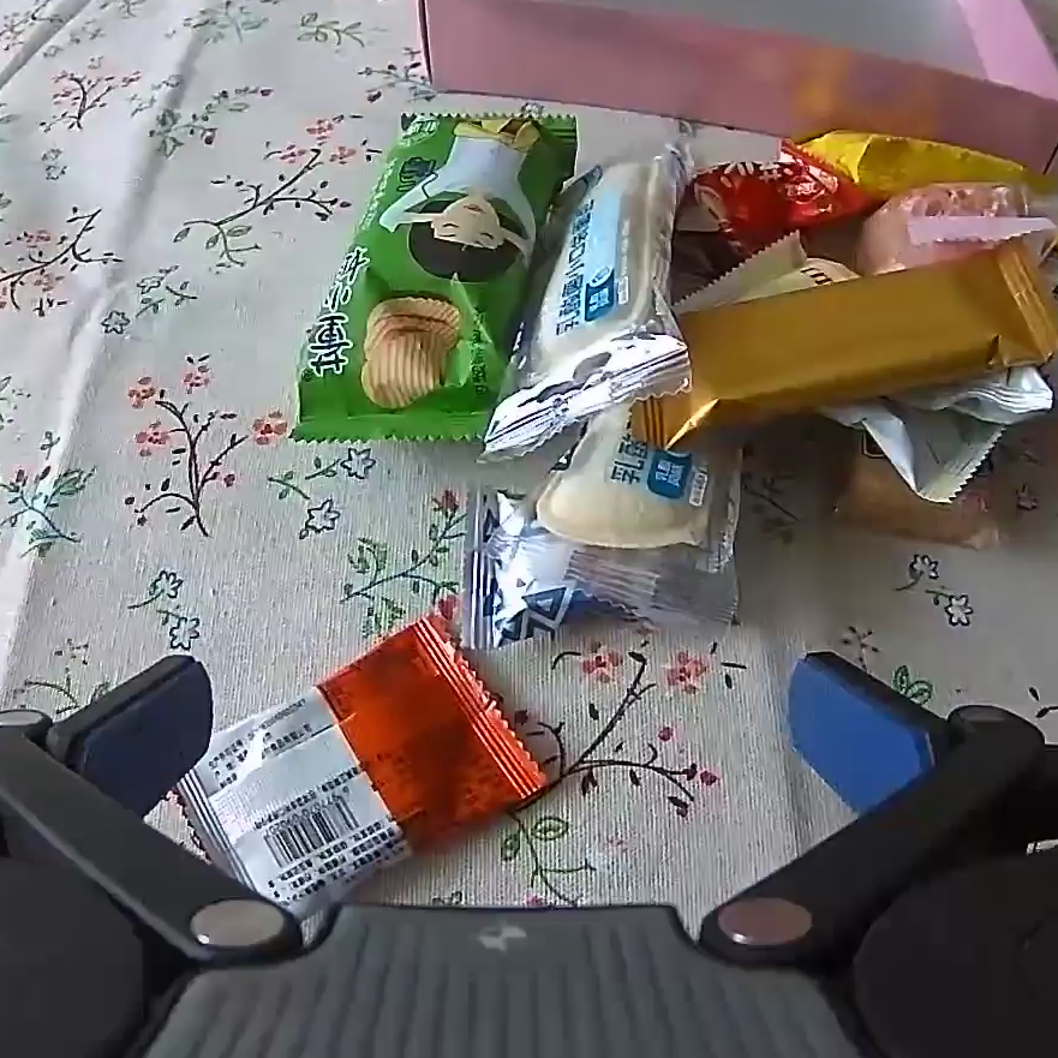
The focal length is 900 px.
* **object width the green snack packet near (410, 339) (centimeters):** 4.7
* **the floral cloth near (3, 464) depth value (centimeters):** 24.2
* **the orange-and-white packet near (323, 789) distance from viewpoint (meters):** 0.178
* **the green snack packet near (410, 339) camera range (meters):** 0.218
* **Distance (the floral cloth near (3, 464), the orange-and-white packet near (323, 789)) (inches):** 5.8
